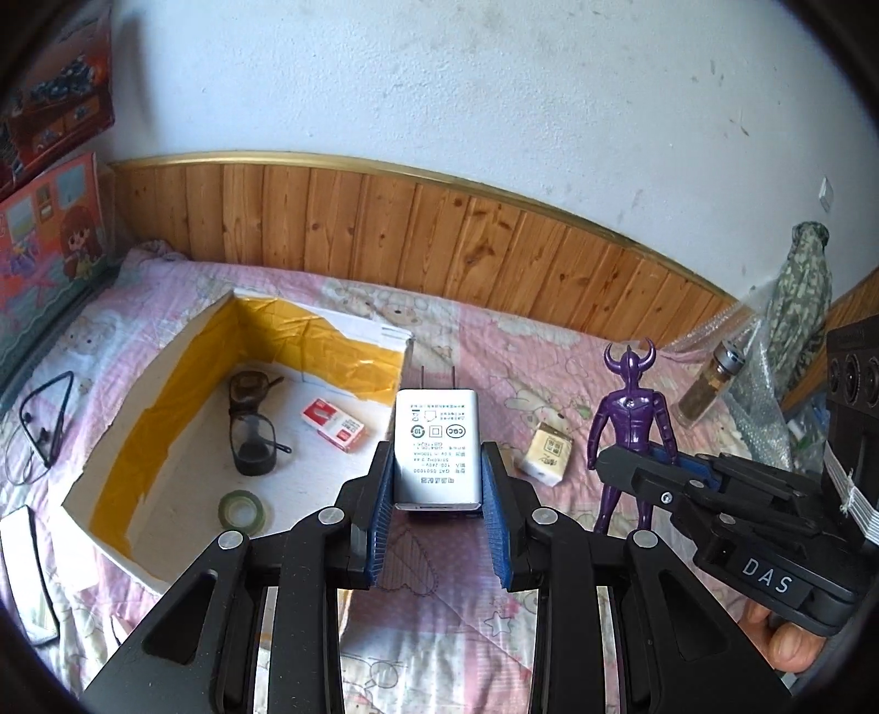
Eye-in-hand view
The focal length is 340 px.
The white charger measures 3cm across.
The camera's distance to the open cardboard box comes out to 24cm.
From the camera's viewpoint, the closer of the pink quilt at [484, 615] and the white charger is the white charger.
